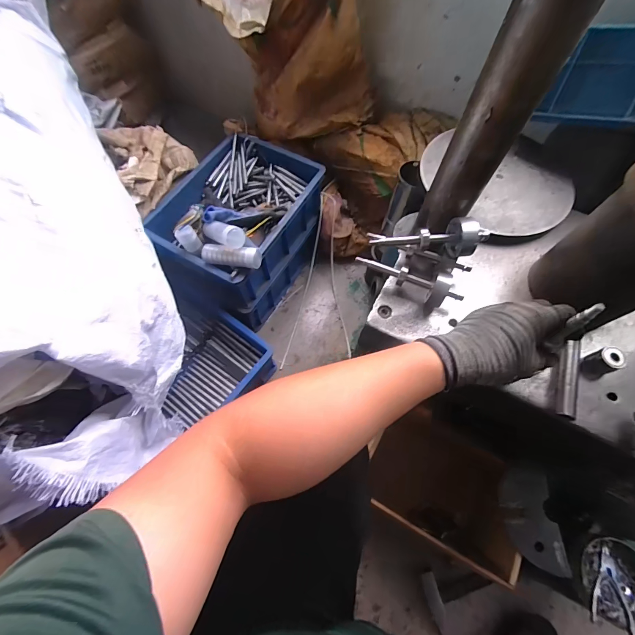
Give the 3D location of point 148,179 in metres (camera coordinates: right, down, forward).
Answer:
(-0.415, -0.339, 0.772)

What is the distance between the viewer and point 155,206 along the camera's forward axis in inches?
30.47

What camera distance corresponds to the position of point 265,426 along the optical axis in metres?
0.27

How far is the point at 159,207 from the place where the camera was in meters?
0.78

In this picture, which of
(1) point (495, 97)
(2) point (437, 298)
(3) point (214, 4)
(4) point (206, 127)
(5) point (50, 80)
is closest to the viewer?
(1) point (495, 97)

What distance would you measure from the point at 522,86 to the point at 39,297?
73.0 centimetres

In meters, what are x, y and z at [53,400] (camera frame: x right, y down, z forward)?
(-0.475, 0.149, 0.566)

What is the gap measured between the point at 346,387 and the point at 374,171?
2.450 ft

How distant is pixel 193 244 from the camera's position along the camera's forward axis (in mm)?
692

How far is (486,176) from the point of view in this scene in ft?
1.27

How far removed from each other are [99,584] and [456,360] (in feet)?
1.03

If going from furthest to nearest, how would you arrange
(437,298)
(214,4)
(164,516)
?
(214,4), (437,298), (164,516)

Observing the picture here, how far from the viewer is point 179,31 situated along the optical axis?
1.14m

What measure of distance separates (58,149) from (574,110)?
2.941ft

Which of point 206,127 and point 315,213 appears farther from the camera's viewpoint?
point 206,127

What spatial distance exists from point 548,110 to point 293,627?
81.5 cm

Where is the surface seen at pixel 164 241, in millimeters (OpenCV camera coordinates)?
(-372, -184, 764)

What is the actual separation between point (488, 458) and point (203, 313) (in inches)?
31.48

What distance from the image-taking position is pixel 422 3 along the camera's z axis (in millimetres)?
784

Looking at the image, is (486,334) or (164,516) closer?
(164,516)

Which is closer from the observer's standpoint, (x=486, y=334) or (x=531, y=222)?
(x=486, y=334)

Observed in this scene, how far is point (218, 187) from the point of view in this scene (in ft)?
2.79

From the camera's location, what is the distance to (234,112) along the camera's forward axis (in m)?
1.38
